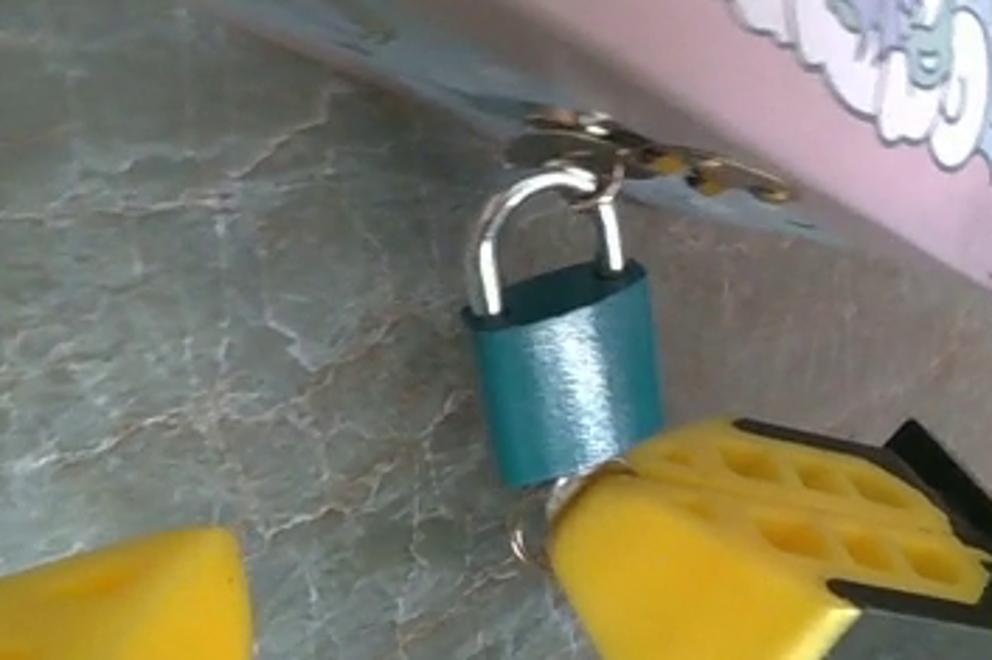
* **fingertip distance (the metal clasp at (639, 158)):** 5.3 centimetres.
